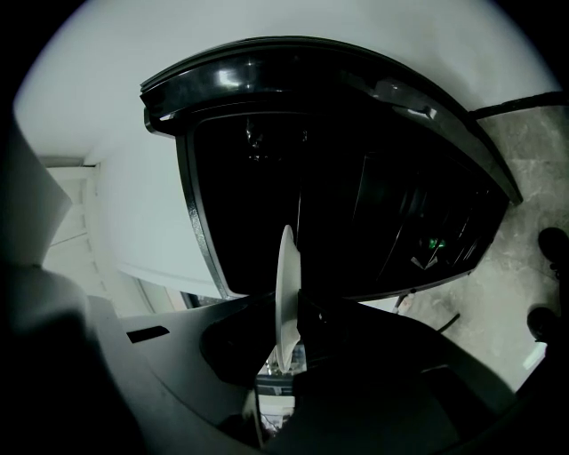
<question>Please identify which of the point at (x=244, y=294) and the point at (x=168, y=203) is nearest the camera.</question>
<answer>point at (x=244, y=294)</answer>
<question>What is the distance between the camera and the point at (x=188, y=168) in millimetres? No need to be exact. Leave out the unit.</question>
<answer>145</answer>
<question>From this vantage point, how far off is the point at (x=192, y=285) in millimetres? No need to be exact. Leave out the unit.</question>
<answer>668</answer>
